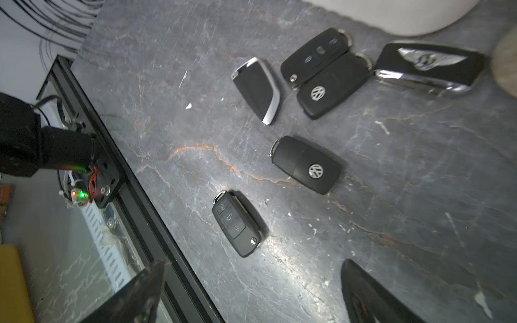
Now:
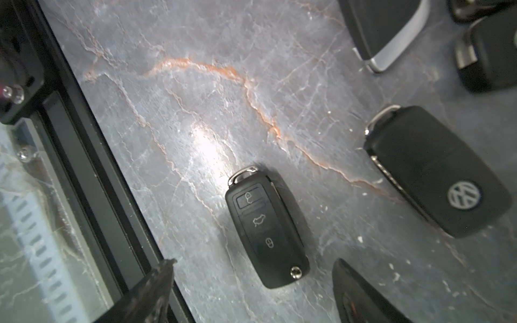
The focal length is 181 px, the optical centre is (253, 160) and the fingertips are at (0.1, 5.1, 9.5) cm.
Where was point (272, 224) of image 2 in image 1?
[235, 217]
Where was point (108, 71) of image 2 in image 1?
[149, 164]
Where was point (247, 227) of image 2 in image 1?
[224, 223]
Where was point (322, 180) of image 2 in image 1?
[261, 187]
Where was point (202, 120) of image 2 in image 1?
[197, 174]
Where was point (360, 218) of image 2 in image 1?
[286, 201]
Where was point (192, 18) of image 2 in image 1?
[184, 126]
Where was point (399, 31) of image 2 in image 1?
[270, 104]
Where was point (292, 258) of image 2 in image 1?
[250, 234]
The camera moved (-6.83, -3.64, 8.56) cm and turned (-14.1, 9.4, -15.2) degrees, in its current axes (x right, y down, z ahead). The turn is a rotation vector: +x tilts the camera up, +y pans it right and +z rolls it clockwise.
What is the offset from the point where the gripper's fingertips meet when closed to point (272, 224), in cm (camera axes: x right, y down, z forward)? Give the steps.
Match in image 1: (235, 217)
Lens distortion: small
Without the rotation = (235, 217) rotated by (14.1, -9.4, 15.2) degrees = (197, 162)
Disparity in x = 197 - 272 = -75 px
Pixels from centre = 197 - 253 = -56 px
Depth = (focal length * move right - pixels from centre * move ahead) / disparity = (181 * (-6.83) - (-56) * 8.56) / (-75) = (-1236.23 - (-479.36)) / (-75) = -756.87 / (-75) = 10.1 cm
Right of the camera ≈ 1.1 cm
Down from the camera ≈ 3.3 cm
Offset = (right, down, depth) - fingertips = (1.1, 3.3, 10.1) - (0.1, 5.1, 9.5) = (1.0, -1.8, 0.6) cm
Would closing now pinch that exact spot? maybe
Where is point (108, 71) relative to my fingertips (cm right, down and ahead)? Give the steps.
Match in image 1: (149, 164)
Lens distortion: small
Without the rotation = (149, 164) rotated by (14.1, -9.4, 15.2) degrees = (108, 80)
Disparity in y = 80 - 71 = 9 px, too small to triangulate
Estimated depth ≈ 15.1 cm
Right of the camera ≈ -12.1 cm
Down from the camera ≈ -7.0 cm
Offset = (right, down, depth) - fingertips = (-12.1, -7.0, 15.1) - (0.1, 5.1, 9.5) = (-12.2, -12.1, 5.6) cm
Would closing now pinch that exact spot? no
